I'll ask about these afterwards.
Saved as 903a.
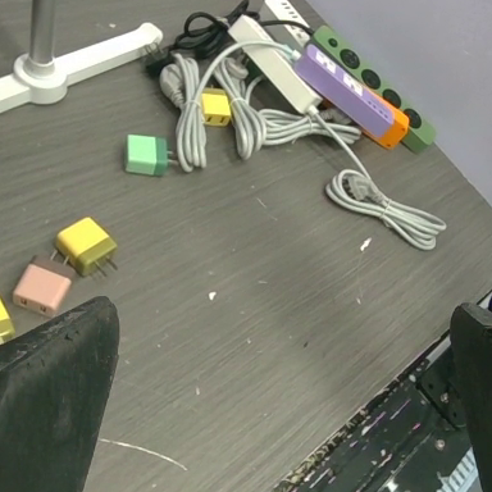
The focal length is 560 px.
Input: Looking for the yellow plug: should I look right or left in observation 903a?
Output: Left.
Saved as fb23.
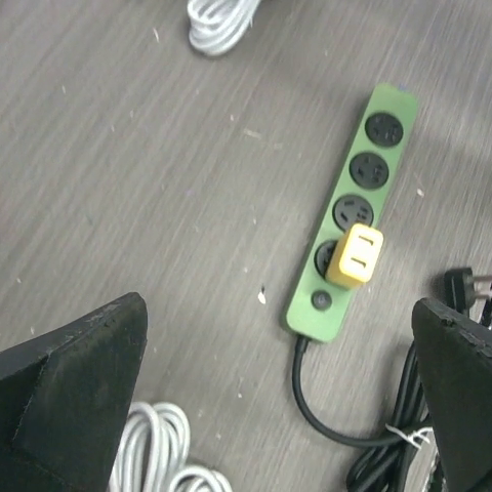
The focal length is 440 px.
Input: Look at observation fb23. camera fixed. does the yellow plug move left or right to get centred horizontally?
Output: Left.
